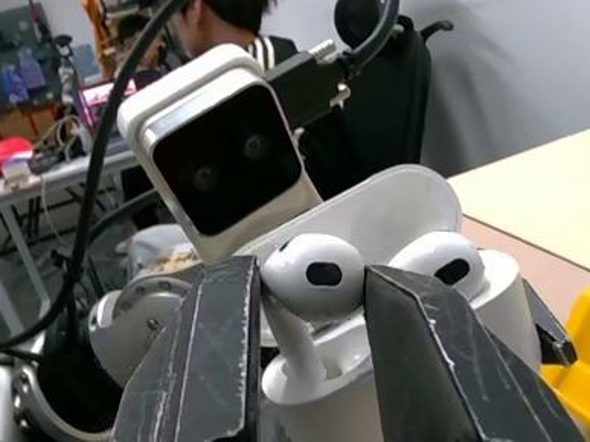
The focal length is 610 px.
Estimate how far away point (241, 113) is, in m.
0.175
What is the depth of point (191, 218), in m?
0.191
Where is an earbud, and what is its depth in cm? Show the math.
Pixel: (445, 255)
Edge pixels: (411, 244), (483, 276)
Apparent size = √((483 - 411)² + (276 - 244)²) = 79 px
Actual size ≈ 1.6 cm
Depth = focal length · actual size / apparent size = 610 · 1.6 / 79 = 12.4 cm
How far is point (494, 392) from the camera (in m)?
0.064
